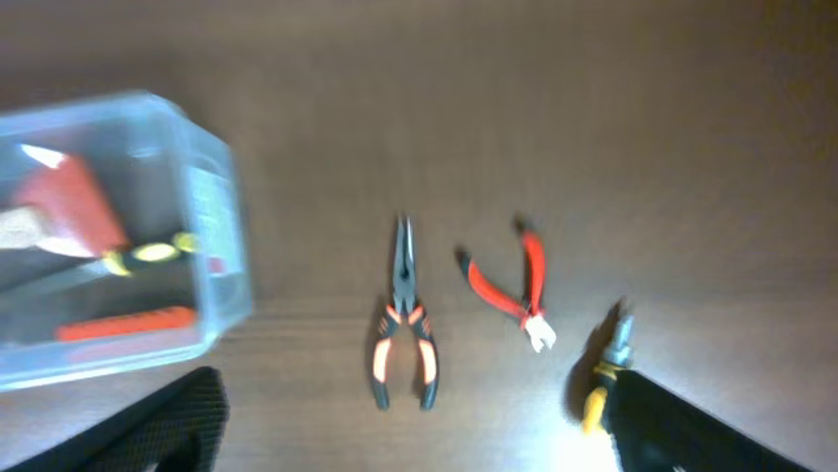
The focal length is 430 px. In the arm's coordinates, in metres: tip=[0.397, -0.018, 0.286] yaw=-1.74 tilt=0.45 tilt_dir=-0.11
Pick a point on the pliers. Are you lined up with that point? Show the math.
Pliers: pixel (406, 308)
Going straight down, the gripper lands at: (425, 281)
Gap right in the image ≈ -0.016 m
Gap up in the image ≈ -0.023 m
Image right, in the arm's axes = (cos(yaw), sin(yaw)) = (cos(-1.74), sin(-1.74)) = (-0.168, -0.986)
Image up, in the arm's axes = (-sin(yaw), cos(yaw)) = (0.986, -0.168)
Move = gap right × image right + gap up × image up = -0.016 × (-0.168, -0.986) + (-0.023) × (0.986, -0.168) = (-0.020, 0.020) m
Target = tip + move = (0.397, -0.018) + (-0.020, 0.020) = (0.377, 0.002) m
Length of the move = √((-0.020)² + 0.020²) = 0.028 m
Lined up (within 0.02 m)? 0.028 ≥ 0.02, so no
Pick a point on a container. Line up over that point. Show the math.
Container: pixel (159, 163)
Going straight down, the gripper lands at: (425, 281)
Gap right in the image ≈ -0.250 m
Gap up in the image ≈ 0.106 m
Image right, in the arm's axes = (cos(yaw), sin(yaw)) = (cos(-1.74), sin(-1.74)) = (-0.168, -0.986)
Image up, in the arm's axes = (-sin(yaw), cos(yaw)) = (0.986, -0.168)
Move = gap right × image right + gap up × image up = -0.250 × (-0.168, -0.986) + 0.106 × (0.986, -0.168) = (0.147, 0.229) m
Target = tip + move = (0.397, -0.018) + (0.147, 0.229) = (0.544, 0.211) m
Length of the move = √(0.147² + 0.229²) = 0.272 m
Lined up already (within 0.02 m)? 0.272 ≥ 0.02, so no
